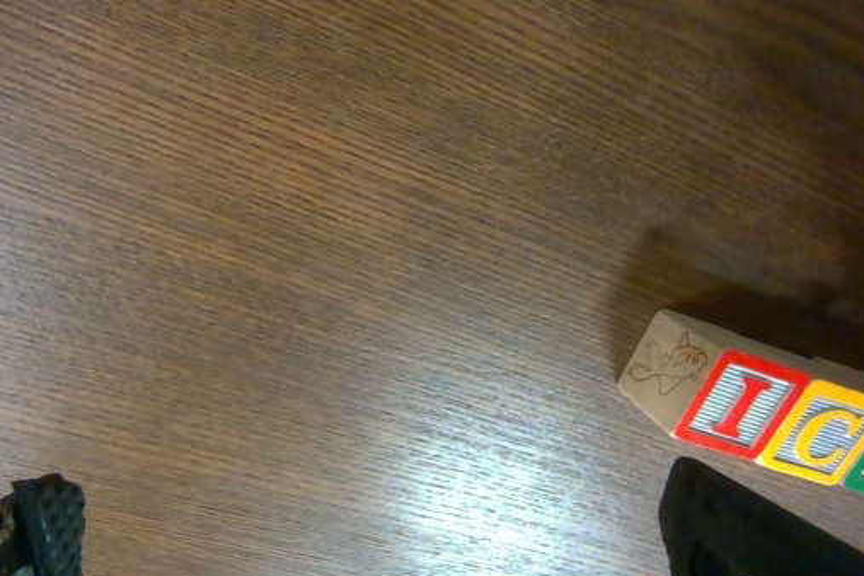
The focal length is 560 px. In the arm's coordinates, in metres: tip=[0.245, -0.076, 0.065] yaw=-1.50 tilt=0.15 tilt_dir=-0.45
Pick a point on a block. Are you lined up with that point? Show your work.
Block: at (837, 418)
Where the gripper would land: (332, 336)
Error right in the image ≈ 0.143 m
Error up in the image ≈ -0.016 m
Image right, in the arm's axes = (cos(yaw), sin(yaw)) = (cos(-1.50), sin(-1.50)) = (0.071, -0.997)
Image up, in the arm's axes = (-sin(yaw), cos(yaw)) = (0.997, 0.071)
Move = error right · image right + error up · image up = 0.143 · (0.071, -0.997) + (-0.016) · (0.997, 0.071) = (-0.006, -0.144) m
Target = tip + move = (0.245, -0.076) + (-0.006, -0.144) = (0.239, -0.220) m
Distance to move = √((-0.006)² + (-0.144)²) = 0.144 m
Lined up (within 0.02 m)? 0.144 ≥ 0.02, so no
